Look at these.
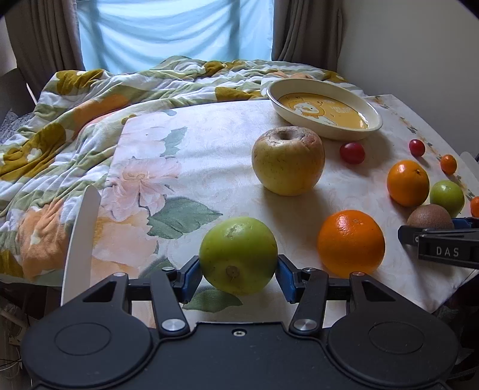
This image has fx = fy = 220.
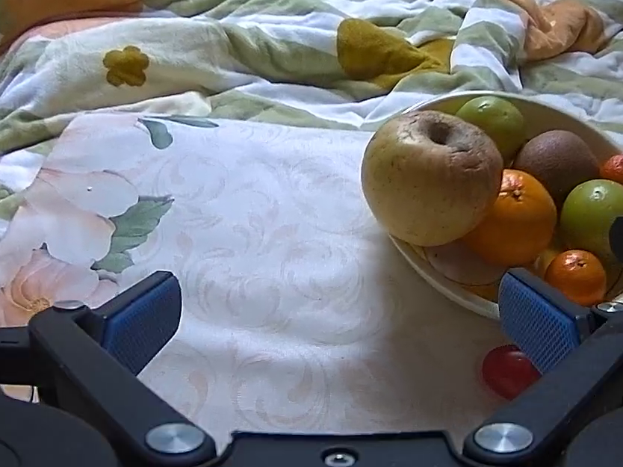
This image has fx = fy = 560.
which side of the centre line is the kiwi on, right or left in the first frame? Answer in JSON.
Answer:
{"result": "right"}
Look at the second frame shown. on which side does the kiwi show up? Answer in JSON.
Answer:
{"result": "right"}
